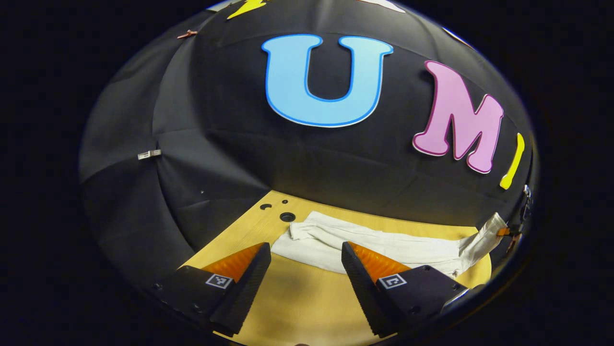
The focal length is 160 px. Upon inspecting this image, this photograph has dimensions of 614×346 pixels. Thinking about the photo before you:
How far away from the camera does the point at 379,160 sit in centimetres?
38.2

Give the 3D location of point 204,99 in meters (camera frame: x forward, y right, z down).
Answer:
(0.403, -0.378, -0.322)

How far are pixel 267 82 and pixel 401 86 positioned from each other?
0.338 metres

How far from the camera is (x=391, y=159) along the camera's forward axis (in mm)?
368

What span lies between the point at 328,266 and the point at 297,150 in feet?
1.230

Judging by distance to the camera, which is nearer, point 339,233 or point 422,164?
point 422,164

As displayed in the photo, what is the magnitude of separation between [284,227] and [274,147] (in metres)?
0.286

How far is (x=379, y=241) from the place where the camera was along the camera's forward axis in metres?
0.413

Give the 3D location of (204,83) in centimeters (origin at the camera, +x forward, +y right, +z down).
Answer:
(36.5, -37.5, -38.5)

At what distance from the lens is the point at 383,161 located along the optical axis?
38.0 centimetres

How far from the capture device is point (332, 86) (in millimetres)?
301

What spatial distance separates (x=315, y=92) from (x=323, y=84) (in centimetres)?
2.9

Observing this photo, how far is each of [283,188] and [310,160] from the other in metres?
0.200

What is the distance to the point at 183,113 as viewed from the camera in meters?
0.403

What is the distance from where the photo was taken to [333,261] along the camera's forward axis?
34.6 centimetres

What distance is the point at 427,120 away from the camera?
27.0cm

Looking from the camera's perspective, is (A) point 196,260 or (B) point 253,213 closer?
(A) point 196,260

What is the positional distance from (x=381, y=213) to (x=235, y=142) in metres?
0.604

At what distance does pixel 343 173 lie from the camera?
0.447 meters

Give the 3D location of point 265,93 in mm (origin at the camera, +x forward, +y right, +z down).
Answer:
(345, -110, -251)
